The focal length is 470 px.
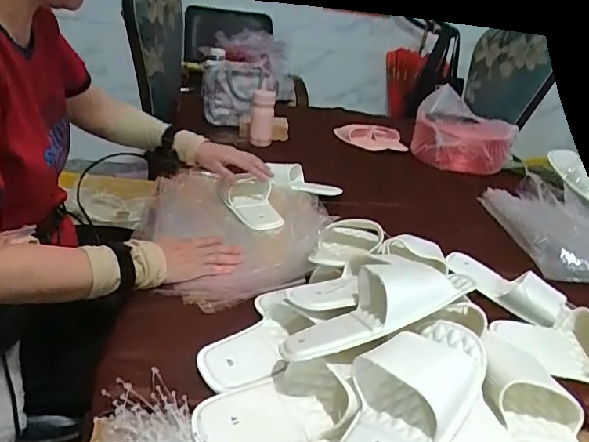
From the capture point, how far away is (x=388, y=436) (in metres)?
0.417

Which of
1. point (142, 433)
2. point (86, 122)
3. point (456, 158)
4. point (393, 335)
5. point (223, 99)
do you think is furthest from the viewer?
point (223, 99)

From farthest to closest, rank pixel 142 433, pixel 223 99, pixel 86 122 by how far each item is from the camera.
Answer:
pixel 223 99 → pixel 86 122 → pixel 142 433

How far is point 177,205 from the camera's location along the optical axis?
93.6cm

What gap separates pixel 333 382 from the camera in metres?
0.538

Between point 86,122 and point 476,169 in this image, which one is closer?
point 86,122

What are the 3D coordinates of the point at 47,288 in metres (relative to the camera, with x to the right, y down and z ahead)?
(-0.294, 0.081, 0.557)

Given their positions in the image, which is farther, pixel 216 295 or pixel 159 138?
pixel 159 138

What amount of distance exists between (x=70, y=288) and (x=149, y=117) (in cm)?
49.4

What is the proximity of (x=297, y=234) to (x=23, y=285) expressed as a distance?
0.425 metres

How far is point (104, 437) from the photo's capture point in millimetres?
437

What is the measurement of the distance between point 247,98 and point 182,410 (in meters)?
1.456

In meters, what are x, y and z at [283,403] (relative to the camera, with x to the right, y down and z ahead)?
(-0.012, 0.197, 0.506)

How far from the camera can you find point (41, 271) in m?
0.546

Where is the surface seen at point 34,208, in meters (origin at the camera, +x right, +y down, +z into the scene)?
(-0.366, -0.018, 0.658)

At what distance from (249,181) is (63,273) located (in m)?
0.493

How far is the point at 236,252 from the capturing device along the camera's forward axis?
0.788 m

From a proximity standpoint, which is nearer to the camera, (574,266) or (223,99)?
(574,266)

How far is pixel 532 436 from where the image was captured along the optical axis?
495 mm

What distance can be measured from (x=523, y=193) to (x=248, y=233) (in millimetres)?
764

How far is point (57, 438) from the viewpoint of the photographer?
66.4 cm

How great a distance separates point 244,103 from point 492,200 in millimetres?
974

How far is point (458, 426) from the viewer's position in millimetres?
415
